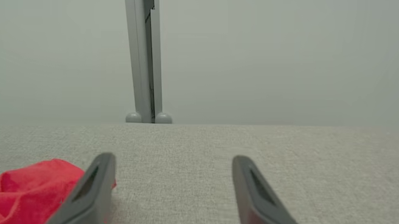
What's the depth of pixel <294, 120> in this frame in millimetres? 693
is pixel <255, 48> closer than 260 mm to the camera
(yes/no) No
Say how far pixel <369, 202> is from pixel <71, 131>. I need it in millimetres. 329
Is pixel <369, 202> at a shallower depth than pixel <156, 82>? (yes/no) Yes
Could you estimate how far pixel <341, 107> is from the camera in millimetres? 677
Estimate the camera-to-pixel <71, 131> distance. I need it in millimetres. 361
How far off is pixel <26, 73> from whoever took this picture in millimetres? 646
